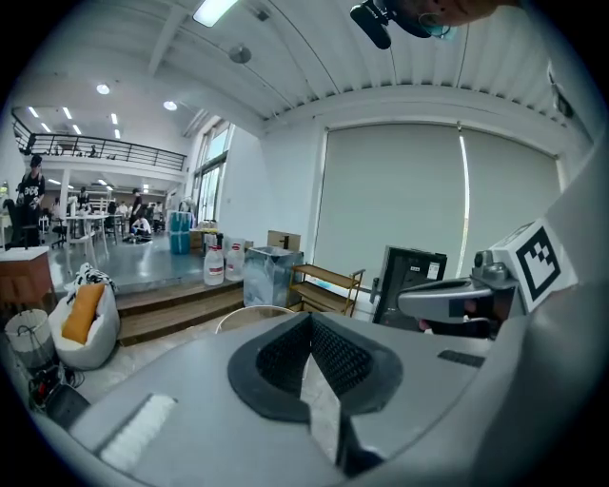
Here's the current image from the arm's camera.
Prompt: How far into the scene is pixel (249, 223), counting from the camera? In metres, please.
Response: 2.409 m

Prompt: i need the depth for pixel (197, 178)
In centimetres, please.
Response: 467.5 cm

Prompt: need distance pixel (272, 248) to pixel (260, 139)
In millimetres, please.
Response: 2053 mm

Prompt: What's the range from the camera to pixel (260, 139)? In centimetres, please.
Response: 226.8 cm

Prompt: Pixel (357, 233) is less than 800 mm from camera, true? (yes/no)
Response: no

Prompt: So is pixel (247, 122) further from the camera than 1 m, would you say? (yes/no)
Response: yes

